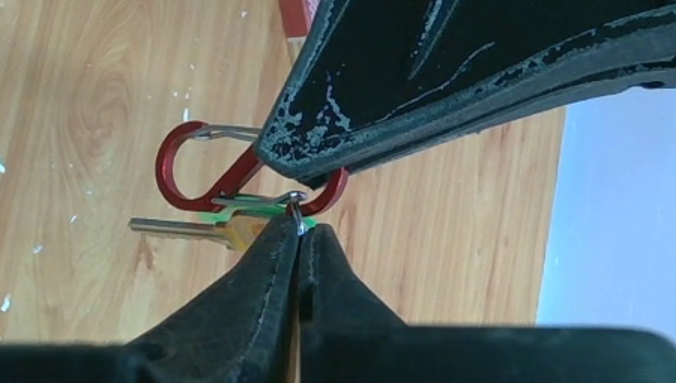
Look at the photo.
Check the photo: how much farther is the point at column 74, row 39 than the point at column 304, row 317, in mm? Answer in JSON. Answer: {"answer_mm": 200}
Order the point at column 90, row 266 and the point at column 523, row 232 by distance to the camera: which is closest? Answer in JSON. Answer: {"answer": "point at column 90, row 266"}
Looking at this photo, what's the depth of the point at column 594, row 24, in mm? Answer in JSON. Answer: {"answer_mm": 115}
